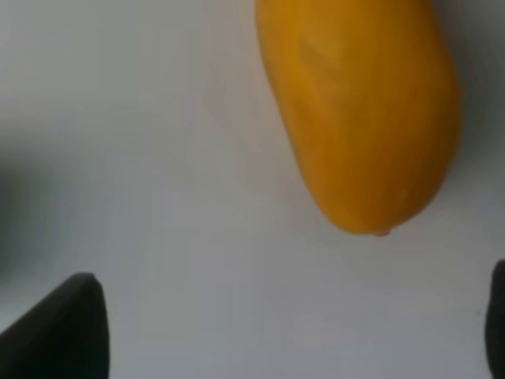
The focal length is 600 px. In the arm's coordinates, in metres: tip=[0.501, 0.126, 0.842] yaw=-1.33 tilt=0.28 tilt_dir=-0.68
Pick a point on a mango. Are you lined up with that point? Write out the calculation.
Mango: pixel (359, 72)
Spot straight below the gripper: (215, 160)
Gap right in the picture: about 0.033 m
Gap up in the picture: about 0.038 m
Picture right, in the arm's axes = (cos(yaw), sin(yaw)) = (cos(-1.33), sin(-1.33)) = (0.238, -0.971)
Picture up, in the arm's axes = (-sin(yaw), cos(yaw)) = (0.971, 0.238)
Move = gap right * picture right + gap up * picture up = 0.033 * (0.238, -0.971) + 0.038 * (0.971, 0.238) = (0.045, -0.023) m
Goal = tip + move = (0.501, 0.126) + (0.045, -0.023) = (0.546, 0.103) m
Distance to move = sqrt(0.045^2 + (-0.023)^2) = 0.051 m
Lined up (within 0.02 m)? 0.051 >= 0.02, so no
